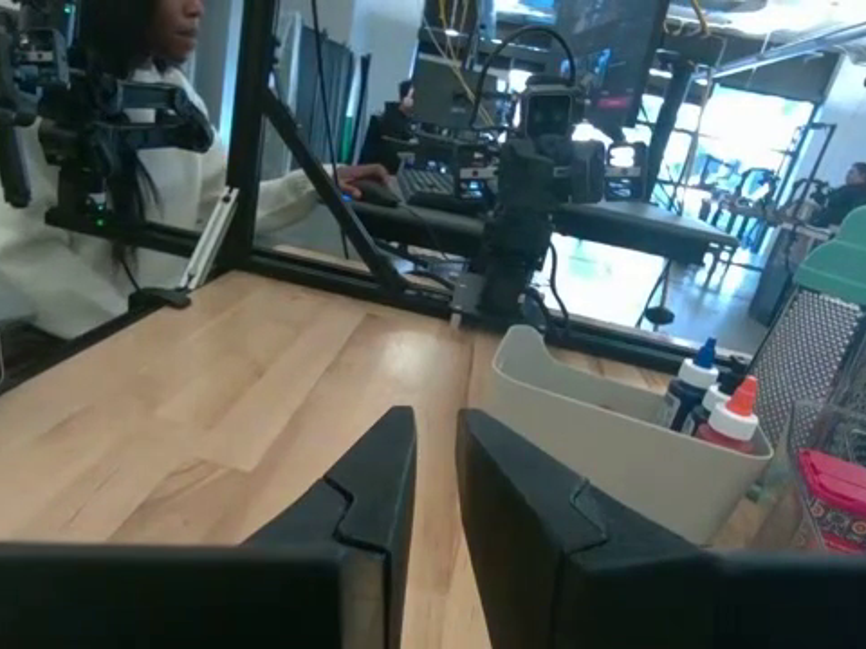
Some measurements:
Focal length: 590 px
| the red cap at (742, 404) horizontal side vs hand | Right. |
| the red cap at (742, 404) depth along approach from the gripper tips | 24.8 centimeters. |
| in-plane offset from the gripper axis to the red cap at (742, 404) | 22.2 centimeters to the right; 12.8 centimeters down. |
